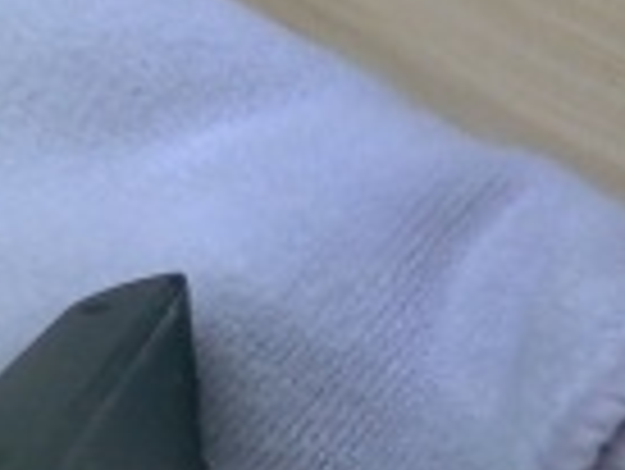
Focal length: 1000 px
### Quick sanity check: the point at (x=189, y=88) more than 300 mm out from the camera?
No

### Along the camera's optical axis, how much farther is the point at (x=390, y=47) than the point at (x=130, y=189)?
29 mm

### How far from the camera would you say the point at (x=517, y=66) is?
156 mm

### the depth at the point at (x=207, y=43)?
143 mm

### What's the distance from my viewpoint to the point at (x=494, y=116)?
152 mm

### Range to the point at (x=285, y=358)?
103 mm

